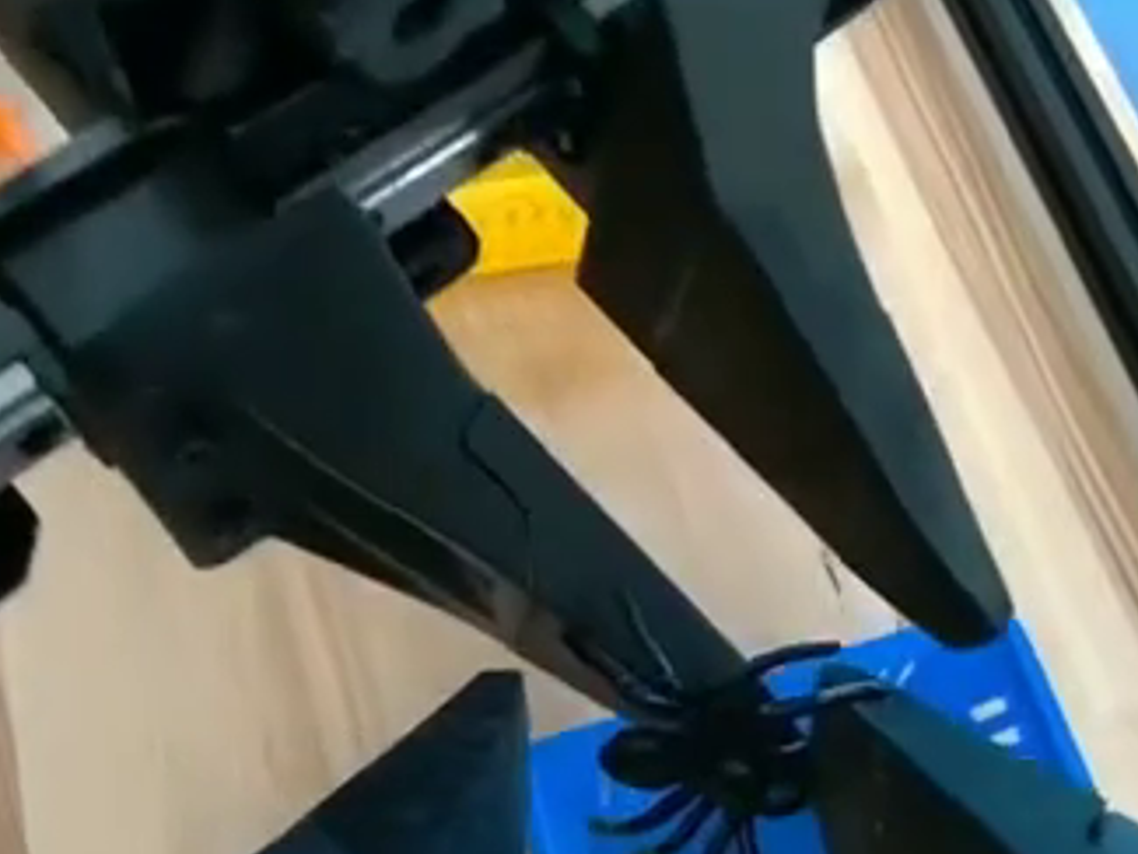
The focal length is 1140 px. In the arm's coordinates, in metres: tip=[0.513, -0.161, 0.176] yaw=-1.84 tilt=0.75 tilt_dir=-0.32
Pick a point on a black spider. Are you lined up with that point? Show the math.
Black spider: at (719, 778)
Going straight down, the gripper lands at: (688, 730)
Error right in the image ≈ 0.004 m
Error up in the image ≈ -0.003 m
Image right, in the arm's axes = (cos(yaw), sin(yaw)) = (cos(-1.84), sin(-1.84)) = (-0.266, -0.964)
Image up, in the arm's axes = (-sin(yaw), cos(yaw)) = (0.964, -0.266)
Move = error right × image right + error up × image up = 0.004 × (-0.266, -0.964) + (-0.003) × (0.964, -0.266) = (-0.004, -0.003) m
New position = tip + move = (0.513, -0.161) + (-0.004, -0.003) = (0.509, -0.164) m
Distance to move = √((-0.004)² + (-0.003)²) = 0.005 m
Lined up (within 0.02 m)? 0.005 < 0.02, so yes
